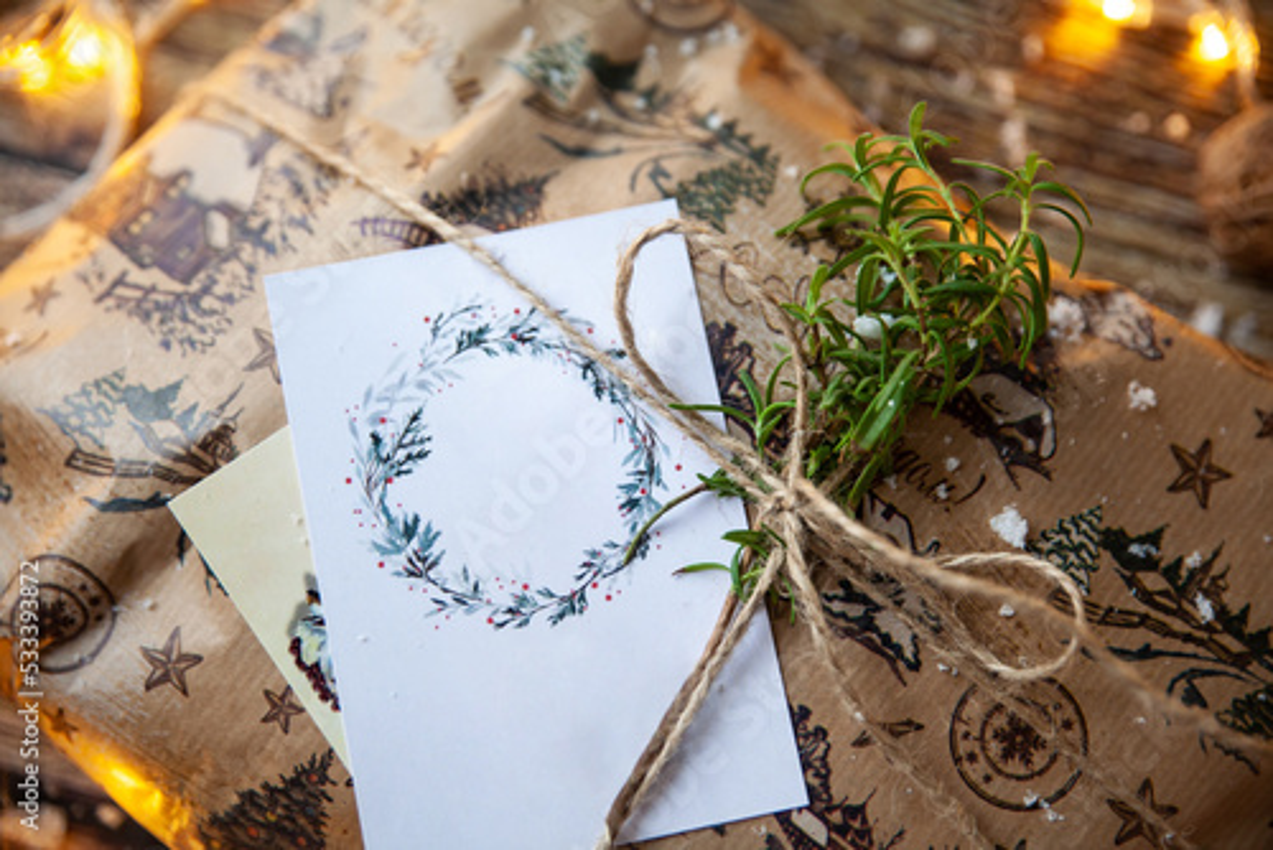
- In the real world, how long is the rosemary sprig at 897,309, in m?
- 0.10 m.
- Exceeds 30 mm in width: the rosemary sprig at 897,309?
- Yes.
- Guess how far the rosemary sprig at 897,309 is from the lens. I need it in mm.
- 231 mm.
